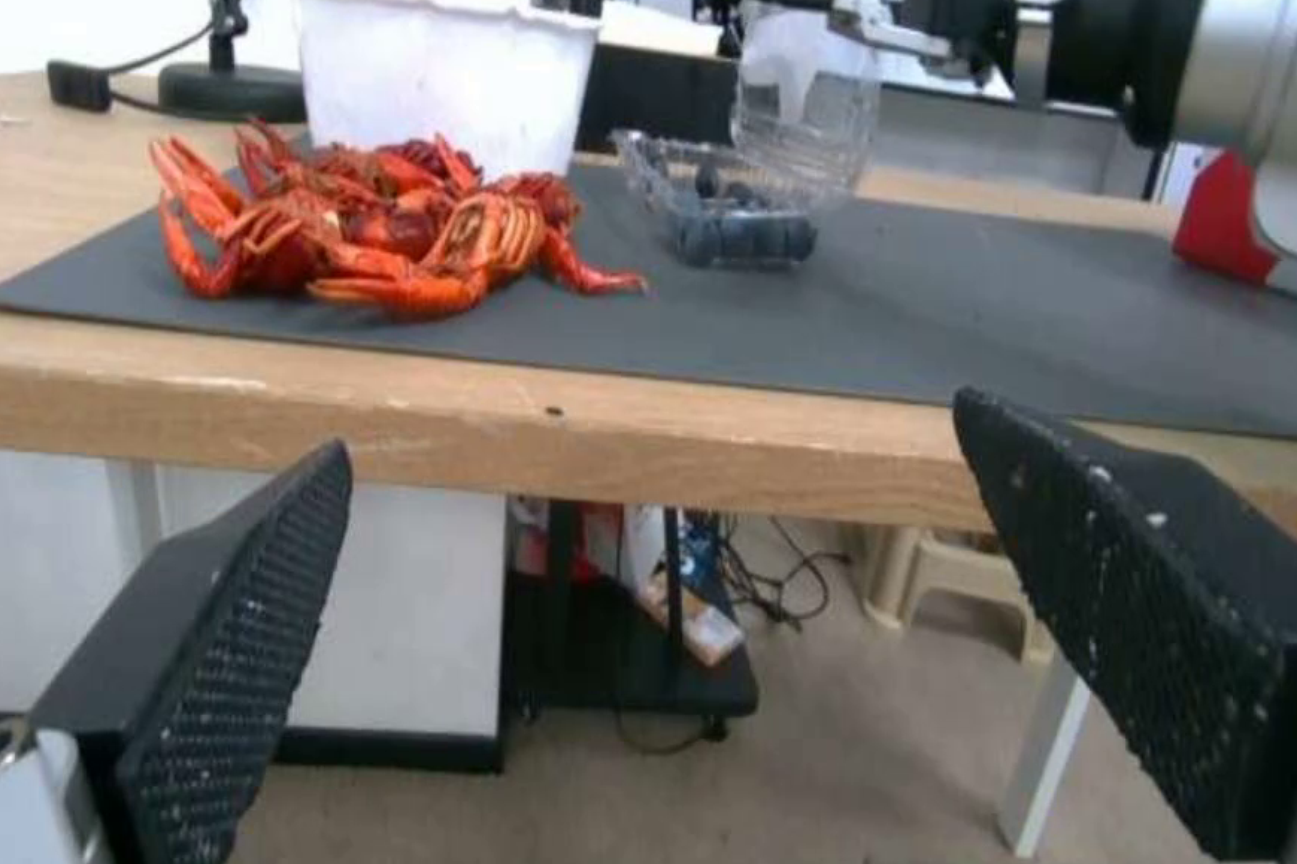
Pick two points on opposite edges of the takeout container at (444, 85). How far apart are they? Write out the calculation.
Real size: about 18.9 cm
Endpoints: (301, 72), (582, 99)
Size in pixels = sqrt((582 - 301)^2 + (99 - 72)^2) = 282 px
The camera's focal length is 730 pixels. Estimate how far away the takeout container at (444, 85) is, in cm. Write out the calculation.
Depth = focal length * real size / size in pixels = 730 * 18.9 / 282 = 48.9 cm
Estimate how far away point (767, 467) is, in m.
0.242
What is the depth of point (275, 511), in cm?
9.3
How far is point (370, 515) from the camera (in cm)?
101.0
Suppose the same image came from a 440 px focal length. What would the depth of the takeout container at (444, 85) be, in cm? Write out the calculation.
Depth = focal length * real size / size in pixels = 440 * 18.9 / 282 = 29.5 cm
